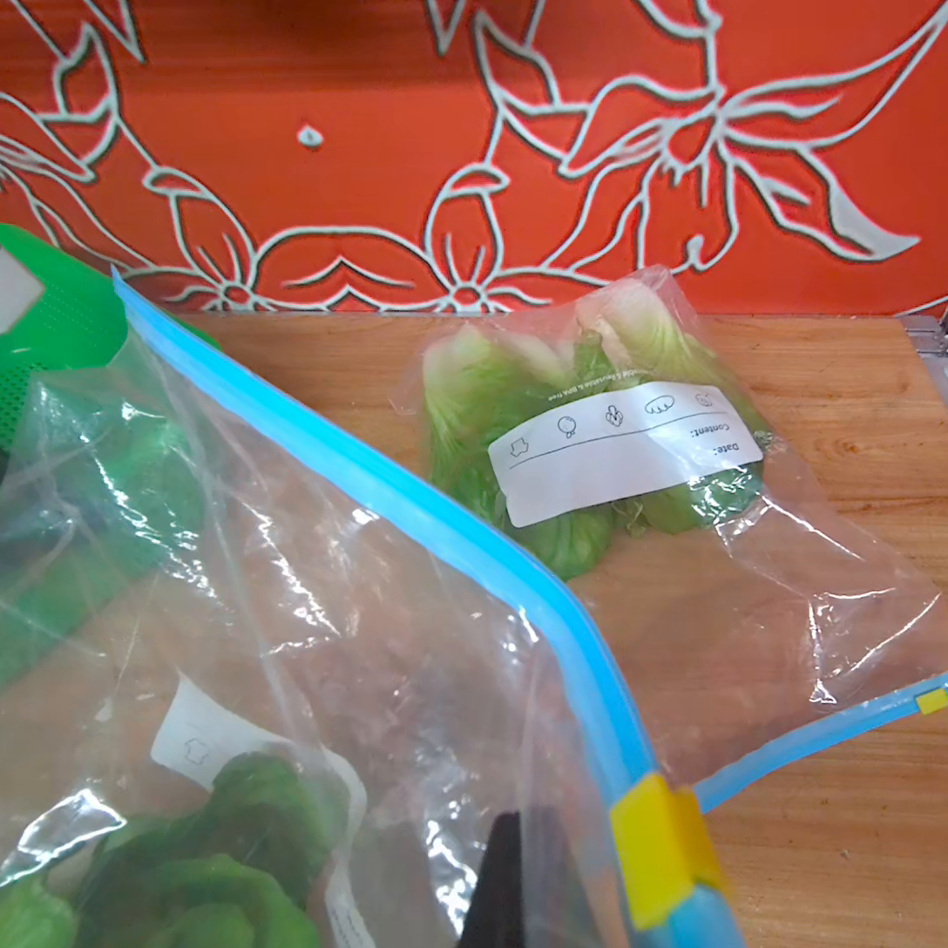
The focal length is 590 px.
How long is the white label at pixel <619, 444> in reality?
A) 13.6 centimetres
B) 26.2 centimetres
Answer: A
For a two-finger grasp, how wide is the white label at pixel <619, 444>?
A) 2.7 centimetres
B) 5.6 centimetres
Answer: B
